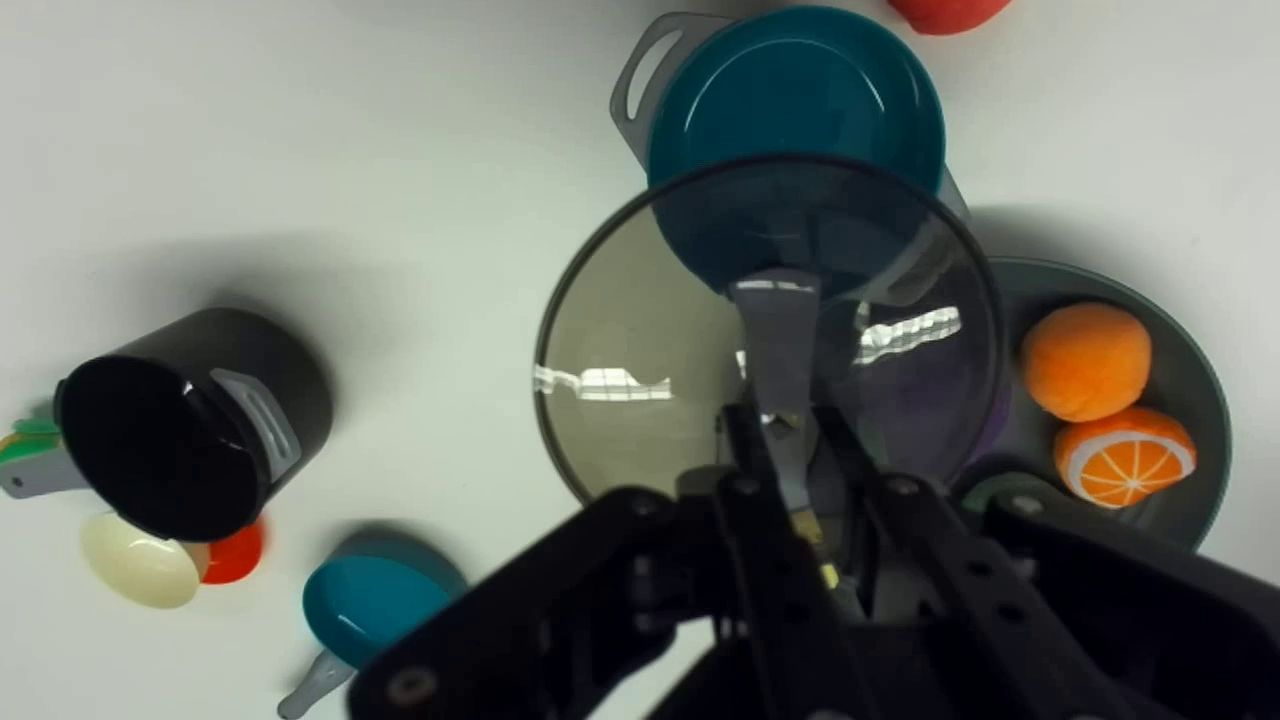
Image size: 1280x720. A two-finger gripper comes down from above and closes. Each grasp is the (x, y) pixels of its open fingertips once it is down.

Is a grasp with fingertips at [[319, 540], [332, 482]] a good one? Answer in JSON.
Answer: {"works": false, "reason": "slips"}

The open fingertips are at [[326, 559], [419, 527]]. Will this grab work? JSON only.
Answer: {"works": false, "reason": "blocked"}

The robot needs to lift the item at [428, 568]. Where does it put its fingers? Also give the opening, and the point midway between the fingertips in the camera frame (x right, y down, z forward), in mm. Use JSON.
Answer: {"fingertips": [[337, 530], [456, 591]], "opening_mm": 90, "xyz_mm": [-166, 134, 498]}

